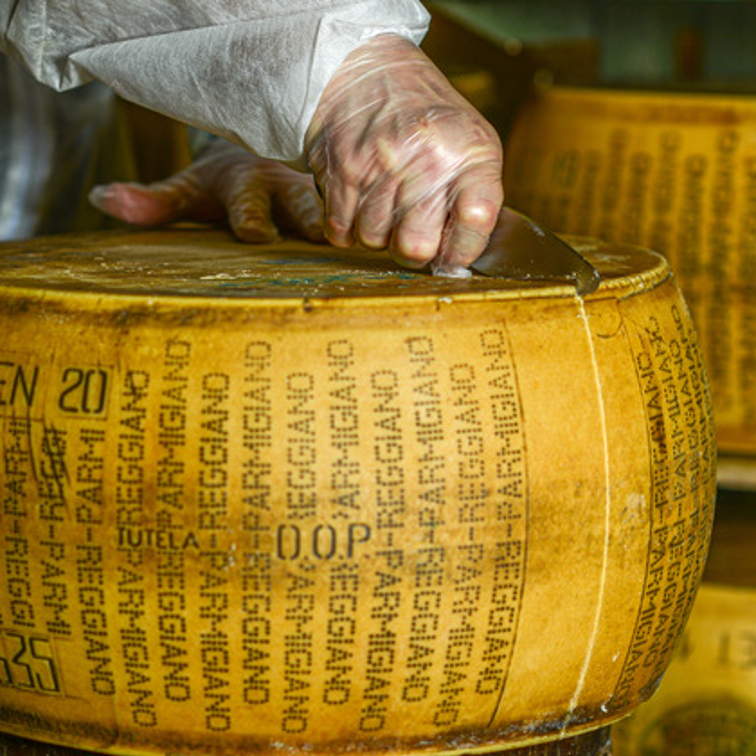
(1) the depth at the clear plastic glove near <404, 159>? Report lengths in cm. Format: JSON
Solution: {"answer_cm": 121}
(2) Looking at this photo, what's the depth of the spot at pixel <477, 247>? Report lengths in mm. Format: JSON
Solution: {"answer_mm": 1215}
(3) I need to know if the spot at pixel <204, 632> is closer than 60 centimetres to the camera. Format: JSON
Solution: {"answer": false}
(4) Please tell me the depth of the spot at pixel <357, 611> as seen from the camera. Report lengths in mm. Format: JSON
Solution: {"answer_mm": 1132}
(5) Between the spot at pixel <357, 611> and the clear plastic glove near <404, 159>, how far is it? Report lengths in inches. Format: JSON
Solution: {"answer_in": 9}
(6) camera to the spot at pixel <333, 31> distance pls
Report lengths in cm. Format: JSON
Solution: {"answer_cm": 122}
